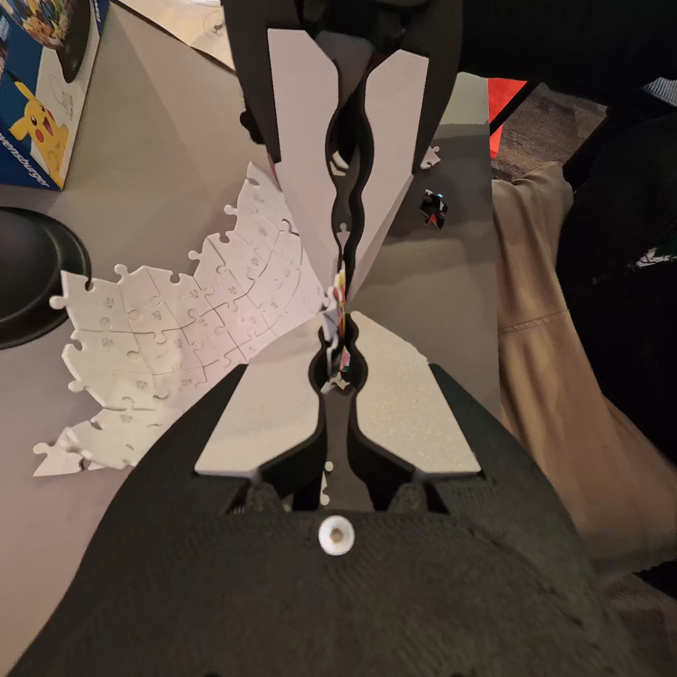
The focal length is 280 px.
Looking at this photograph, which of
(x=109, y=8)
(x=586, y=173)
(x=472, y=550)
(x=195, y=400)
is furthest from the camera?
(x=586, y=173)

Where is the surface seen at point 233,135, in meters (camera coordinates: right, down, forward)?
(-0.087, -0.168, 0.234)

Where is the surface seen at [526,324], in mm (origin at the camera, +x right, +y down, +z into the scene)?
(188, -14, 285)

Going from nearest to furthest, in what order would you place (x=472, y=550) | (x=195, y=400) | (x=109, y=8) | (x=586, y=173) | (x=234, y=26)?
(x=472, y=550), (x=234, y=26), (x=195, y=400), (x=109, y=8), (x=586, y=173)

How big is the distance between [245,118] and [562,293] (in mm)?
341

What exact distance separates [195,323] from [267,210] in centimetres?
8.1

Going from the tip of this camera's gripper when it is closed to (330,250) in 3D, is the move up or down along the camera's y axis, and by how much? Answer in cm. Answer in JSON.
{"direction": "up", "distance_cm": 3.0}

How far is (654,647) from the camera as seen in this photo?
0.96 metres

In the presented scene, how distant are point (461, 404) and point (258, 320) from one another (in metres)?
0.14

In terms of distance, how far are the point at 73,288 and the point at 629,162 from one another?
0.44 m

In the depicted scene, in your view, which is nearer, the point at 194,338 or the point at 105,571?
the point at 105,571

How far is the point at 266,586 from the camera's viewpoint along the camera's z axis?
0.04 m

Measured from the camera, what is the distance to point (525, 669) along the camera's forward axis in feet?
0.12

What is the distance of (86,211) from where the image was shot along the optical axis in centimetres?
19.0

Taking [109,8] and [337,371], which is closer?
[337,371]

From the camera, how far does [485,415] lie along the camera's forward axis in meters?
0.08

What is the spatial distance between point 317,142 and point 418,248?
0.521ft

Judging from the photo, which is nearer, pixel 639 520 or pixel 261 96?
pixel 261 96

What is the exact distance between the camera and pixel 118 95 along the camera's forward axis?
0.22 m

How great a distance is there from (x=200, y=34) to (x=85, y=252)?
22.8 cm

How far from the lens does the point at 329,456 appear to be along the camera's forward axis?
0.617ft

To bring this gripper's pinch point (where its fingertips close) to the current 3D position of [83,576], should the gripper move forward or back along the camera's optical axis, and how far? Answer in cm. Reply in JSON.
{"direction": "back", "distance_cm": 9.5}

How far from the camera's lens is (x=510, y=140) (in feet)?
4.83

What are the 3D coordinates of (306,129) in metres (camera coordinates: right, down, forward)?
(-0.013, -0.083, 0.112)

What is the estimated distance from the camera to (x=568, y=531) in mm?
53

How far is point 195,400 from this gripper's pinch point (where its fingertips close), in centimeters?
10.1

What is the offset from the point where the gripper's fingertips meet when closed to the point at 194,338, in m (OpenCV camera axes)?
(-0.089, 0.010, 0.032)
